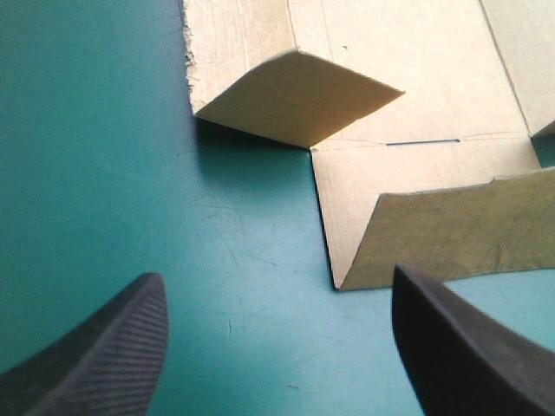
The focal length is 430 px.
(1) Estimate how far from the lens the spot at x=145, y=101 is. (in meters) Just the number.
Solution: 0.320
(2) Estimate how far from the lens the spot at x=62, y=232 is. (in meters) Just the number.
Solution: 0.281
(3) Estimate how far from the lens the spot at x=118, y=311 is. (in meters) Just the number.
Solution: 0.093
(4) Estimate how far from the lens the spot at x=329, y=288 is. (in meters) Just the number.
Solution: 0.283
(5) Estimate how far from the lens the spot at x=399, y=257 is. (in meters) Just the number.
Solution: 0.260
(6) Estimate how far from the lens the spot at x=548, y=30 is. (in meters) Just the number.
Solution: 0.382
